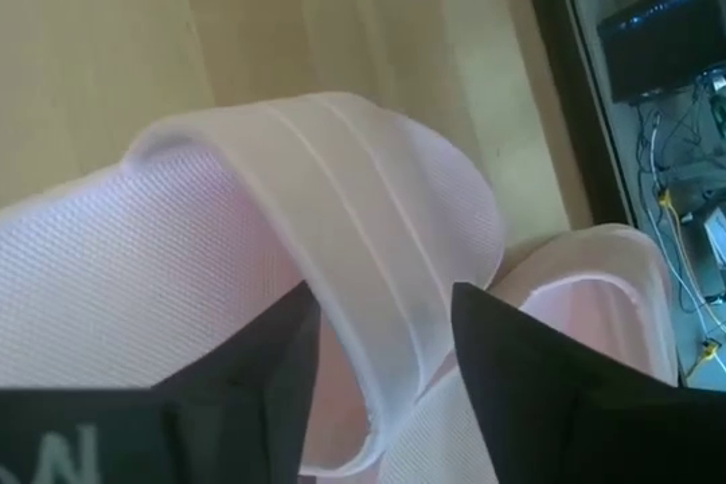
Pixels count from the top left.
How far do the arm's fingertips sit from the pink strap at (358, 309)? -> 7 millimetres
